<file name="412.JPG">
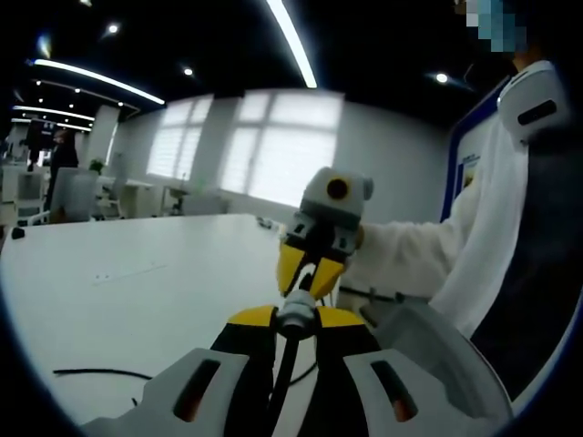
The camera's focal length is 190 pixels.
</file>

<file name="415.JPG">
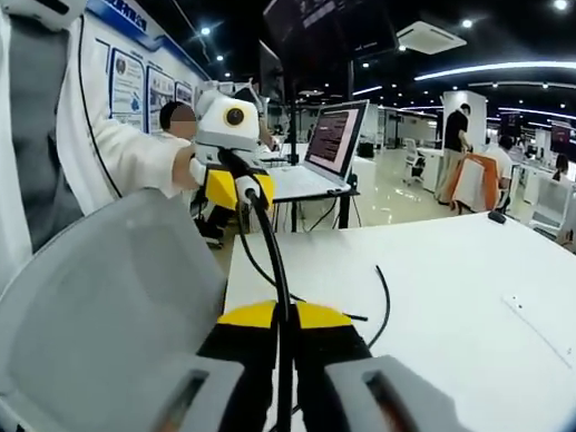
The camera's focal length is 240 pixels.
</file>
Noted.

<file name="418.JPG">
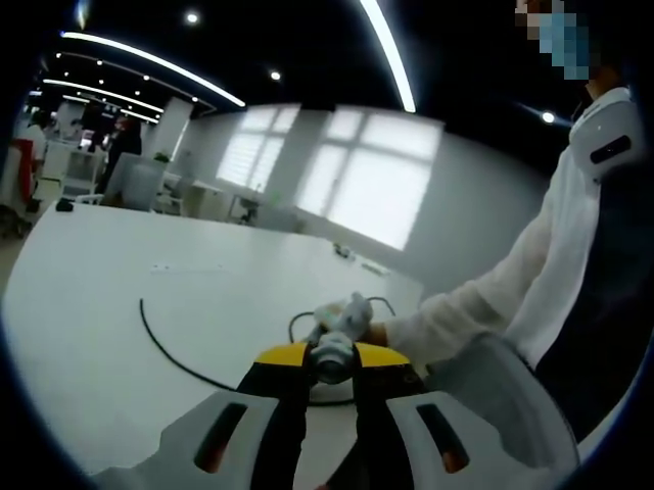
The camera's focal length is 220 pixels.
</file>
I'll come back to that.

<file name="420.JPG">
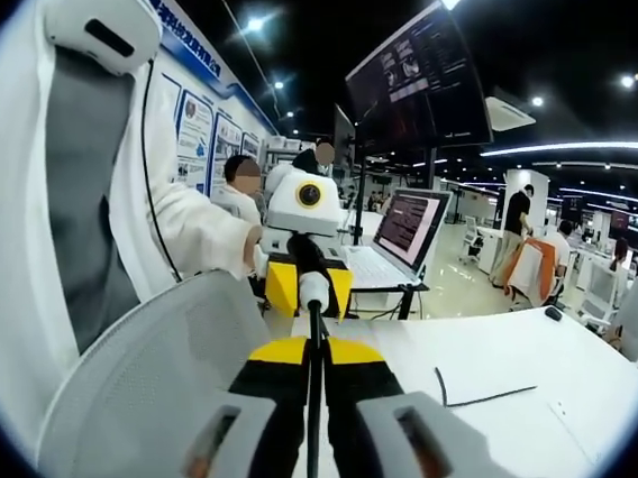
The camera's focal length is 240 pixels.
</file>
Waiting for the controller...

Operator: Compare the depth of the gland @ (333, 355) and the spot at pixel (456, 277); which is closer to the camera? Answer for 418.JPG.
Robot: The gland @ (333, 355)
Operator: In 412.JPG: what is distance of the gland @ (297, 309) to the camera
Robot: 0.09 meters
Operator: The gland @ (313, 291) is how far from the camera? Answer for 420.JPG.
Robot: 0.16 meters
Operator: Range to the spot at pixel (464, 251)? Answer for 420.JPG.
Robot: 3.89 meters
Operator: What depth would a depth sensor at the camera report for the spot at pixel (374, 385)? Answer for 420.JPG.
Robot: 0.07 meters
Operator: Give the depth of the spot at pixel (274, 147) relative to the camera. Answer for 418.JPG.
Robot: 3.19 meters
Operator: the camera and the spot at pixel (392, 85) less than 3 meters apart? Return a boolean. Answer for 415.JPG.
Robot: False
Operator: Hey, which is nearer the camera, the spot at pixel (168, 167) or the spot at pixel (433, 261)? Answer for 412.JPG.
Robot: The spot at pixel (433, 261)
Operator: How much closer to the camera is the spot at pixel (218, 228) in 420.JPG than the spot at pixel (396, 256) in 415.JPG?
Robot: 0.25 meters
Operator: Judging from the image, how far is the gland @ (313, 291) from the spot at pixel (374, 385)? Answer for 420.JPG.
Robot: 0.09 meters
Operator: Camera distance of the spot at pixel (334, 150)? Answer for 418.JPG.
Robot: 2.74 meters
